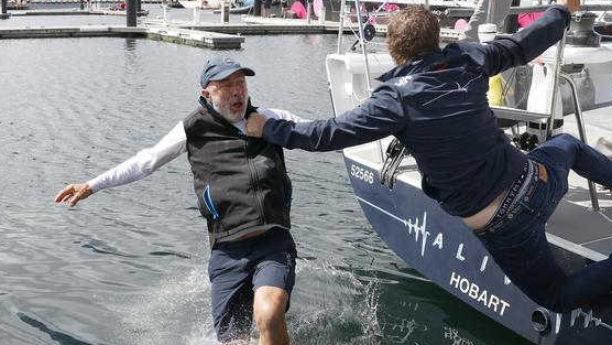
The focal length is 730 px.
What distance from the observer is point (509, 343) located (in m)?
5.79

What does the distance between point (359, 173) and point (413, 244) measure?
105cm

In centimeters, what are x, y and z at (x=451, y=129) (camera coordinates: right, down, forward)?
(80, -24, 405)

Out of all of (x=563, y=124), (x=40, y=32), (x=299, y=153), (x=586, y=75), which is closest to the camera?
(x=563, y=124)

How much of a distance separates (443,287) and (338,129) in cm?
232

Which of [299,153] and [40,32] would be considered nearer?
[299,153]

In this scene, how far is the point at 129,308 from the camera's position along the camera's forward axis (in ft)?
21.1

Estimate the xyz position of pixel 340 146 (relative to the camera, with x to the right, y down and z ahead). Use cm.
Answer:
(20, -15, 417)

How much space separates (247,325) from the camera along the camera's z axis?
4742mm

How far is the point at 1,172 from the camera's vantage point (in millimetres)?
11040

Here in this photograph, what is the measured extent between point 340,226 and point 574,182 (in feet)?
10.6

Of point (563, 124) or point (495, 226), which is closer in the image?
point (495, 226)

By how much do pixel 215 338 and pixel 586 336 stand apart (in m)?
2.74

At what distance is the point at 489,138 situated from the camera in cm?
414

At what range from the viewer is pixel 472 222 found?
4358 millimetres

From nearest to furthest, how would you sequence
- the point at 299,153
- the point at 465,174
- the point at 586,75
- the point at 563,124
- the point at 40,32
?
the point at 465,174, the point at 563,124, the point at 586,75, the point at 299,153, the point at 40,32

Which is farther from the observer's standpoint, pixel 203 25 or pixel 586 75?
pixel 203 25

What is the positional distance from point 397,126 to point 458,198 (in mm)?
599

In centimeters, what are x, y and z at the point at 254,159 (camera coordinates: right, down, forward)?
(-31, -8, 449)

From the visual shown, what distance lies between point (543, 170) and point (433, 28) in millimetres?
1105

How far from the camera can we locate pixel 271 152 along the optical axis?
456 cm

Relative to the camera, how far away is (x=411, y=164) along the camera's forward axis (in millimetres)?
6567

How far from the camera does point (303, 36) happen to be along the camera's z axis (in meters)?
40.9
